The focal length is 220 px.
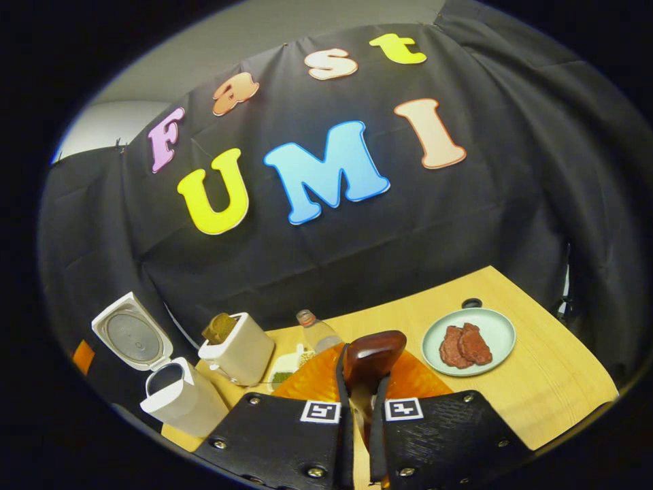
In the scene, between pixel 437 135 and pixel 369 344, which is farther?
pixel 437 135

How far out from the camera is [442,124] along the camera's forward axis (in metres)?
0.559

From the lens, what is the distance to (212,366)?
0.437 metres

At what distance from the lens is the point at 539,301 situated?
21.94 inches

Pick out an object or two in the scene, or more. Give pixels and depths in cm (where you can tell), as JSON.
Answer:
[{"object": "open white rice cooker", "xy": [185, 405]}, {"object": "white toaster", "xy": [243, 354], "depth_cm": 49.2}, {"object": "small clear bottle", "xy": [317, 333]}, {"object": "light wooden table", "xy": [536, 381]}]

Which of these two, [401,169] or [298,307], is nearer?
[401,169]

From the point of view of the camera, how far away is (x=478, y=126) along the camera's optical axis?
523 mm

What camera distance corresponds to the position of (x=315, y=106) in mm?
628

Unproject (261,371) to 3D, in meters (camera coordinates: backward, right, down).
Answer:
(-0.510, -0.202, 0.402)

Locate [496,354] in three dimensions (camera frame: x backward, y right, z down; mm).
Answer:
(-268, 309, 237)

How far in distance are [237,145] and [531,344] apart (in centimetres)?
107.8

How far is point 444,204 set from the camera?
0.621 m

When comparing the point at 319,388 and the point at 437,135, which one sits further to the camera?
the point at 437,135

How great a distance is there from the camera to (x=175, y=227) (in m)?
0.798

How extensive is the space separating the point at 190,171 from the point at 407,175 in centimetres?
85.9

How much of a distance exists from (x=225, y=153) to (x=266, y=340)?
76.6 centimetres

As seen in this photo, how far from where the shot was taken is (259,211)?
0.739 meters

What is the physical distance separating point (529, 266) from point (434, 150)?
61.5 cm
